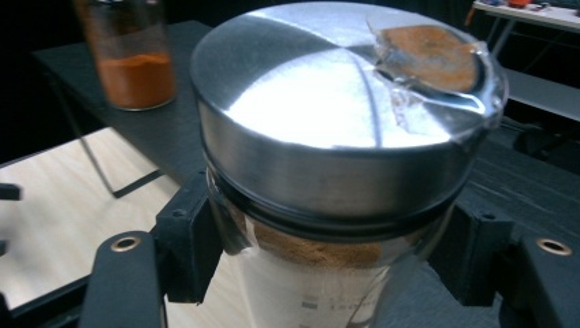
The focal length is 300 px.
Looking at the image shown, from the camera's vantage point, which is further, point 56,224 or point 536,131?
point 536,131

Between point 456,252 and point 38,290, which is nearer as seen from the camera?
point 456,252

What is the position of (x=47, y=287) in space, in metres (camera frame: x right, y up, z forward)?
(-0.284, -0.146, 0.346)

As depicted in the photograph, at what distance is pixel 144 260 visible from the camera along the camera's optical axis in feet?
0.195

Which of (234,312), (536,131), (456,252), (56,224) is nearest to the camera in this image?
(456,252)

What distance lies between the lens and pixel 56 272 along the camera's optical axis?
14.20 inches

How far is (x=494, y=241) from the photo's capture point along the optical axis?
6.9 centimetres

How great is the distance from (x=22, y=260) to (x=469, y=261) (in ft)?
1.605

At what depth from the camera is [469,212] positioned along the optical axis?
0.232 feet

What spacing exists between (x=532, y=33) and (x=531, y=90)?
415 mm

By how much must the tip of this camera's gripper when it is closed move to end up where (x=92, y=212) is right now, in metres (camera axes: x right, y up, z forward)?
(-0.297, -0.065, 0.319)

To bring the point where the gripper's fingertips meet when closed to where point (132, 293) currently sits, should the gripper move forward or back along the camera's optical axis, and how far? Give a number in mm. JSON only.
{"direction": "back", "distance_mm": 60}

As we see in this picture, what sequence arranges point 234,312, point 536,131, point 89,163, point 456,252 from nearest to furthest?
point 456,252
point 234,312
point 89,163
point 536,131

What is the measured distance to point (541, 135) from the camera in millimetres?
1534

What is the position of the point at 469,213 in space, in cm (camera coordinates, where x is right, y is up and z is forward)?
(4.3, -1.2, 7.0)

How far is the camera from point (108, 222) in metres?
0.421

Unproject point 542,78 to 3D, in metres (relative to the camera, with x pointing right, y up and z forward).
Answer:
(1.581, 0.533, 1.845)

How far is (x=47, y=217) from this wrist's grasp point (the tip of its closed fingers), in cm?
47.2

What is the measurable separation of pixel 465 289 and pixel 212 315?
1.030 feet

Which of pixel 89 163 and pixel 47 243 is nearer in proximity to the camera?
pixel 47 243

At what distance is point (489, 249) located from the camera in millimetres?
70

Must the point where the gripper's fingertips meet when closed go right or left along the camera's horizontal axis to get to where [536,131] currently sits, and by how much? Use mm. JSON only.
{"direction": "right", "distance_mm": 1299}

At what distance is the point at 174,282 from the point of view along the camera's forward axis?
0.072 metres

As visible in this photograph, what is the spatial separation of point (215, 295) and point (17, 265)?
0.824ft

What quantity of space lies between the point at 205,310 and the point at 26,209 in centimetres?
31.7

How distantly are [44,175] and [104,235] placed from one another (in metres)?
0.180

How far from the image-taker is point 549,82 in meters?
1.748
